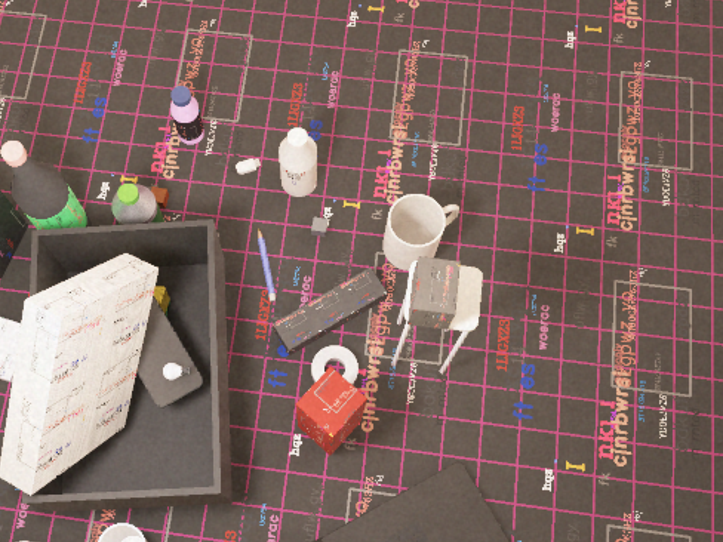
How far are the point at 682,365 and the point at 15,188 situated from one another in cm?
101.0

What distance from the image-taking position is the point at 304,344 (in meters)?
1.412

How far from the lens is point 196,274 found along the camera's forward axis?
145.5 cm

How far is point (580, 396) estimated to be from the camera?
1.428m

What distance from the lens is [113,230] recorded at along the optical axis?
1.295 meters

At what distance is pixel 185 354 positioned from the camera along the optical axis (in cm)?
132.2

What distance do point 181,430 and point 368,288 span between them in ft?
1.162

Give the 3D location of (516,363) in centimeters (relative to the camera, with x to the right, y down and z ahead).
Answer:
(23.2, 14.0, 143.8)

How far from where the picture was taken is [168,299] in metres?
1.404

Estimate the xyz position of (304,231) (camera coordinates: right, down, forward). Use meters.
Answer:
(-0.092, -0.063, 1.489)

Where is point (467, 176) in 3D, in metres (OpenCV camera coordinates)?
(0.169, -0.152, 1.531)

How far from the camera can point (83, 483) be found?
1.346 m

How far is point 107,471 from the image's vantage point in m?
1.353

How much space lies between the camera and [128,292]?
116.6cm
